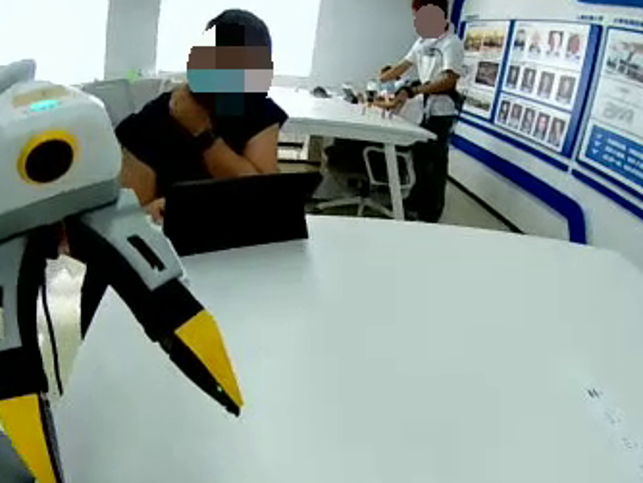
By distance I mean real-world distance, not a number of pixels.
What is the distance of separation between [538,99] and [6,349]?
355.9cm

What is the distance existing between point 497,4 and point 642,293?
3.758 m

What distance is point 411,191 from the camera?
2.601 m

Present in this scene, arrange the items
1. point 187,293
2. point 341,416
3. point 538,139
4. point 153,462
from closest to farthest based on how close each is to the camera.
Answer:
1. point 187,293
2. point 153,462
3. point 341,416
4. point 538,139

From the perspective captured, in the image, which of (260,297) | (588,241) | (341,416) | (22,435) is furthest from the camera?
(588,241)

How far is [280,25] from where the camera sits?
13.327ft

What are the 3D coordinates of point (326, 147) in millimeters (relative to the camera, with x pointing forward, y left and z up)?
(2885, -33, 686)

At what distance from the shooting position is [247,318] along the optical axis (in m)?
0.460

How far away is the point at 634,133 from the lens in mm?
1913

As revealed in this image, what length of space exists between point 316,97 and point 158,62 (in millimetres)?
1964

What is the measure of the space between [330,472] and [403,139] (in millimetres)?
2061

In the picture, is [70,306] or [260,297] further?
[70,306]

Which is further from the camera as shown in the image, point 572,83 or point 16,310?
point 572,83

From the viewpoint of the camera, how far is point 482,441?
0.325m

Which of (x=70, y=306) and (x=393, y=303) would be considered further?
(x=70, y=306)

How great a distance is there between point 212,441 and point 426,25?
2.705 meters

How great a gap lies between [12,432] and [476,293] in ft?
1.937

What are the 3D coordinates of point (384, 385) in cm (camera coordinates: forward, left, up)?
(38.3, -6.3, -14.3)

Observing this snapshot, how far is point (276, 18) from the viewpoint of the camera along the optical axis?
4.019 metres

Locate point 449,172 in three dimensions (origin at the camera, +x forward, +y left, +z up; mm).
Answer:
(4436, -1431, 830)

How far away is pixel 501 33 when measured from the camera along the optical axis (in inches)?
129.89

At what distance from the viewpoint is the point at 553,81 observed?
8.711 ft

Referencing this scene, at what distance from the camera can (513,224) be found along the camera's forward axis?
10.616ft
